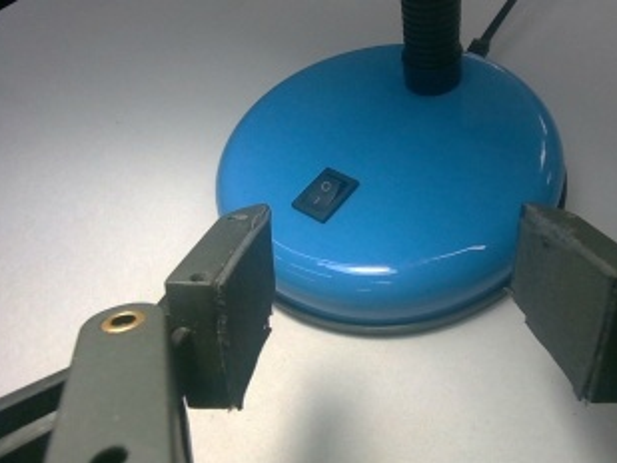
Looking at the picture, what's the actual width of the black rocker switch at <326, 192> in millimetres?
about 20 mm
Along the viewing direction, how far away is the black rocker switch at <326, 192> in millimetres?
about 157 mm
